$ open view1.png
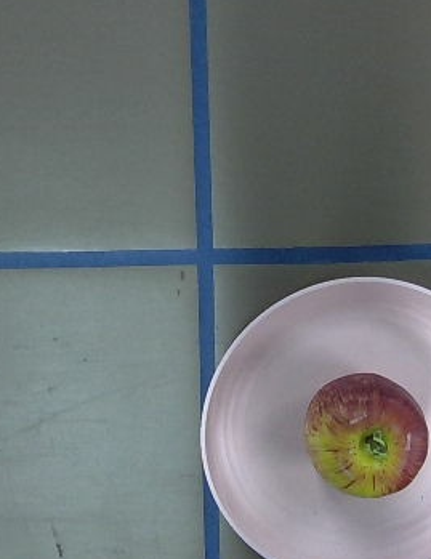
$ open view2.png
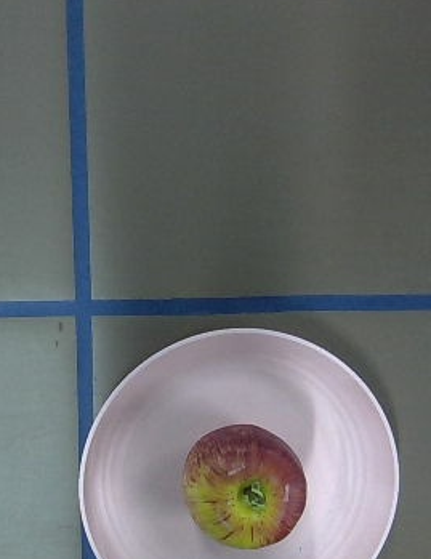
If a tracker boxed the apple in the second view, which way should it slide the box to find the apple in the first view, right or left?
Right.
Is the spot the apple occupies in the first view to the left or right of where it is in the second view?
Right.
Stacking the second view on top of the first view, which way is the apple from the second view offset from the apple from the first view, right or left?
Left.
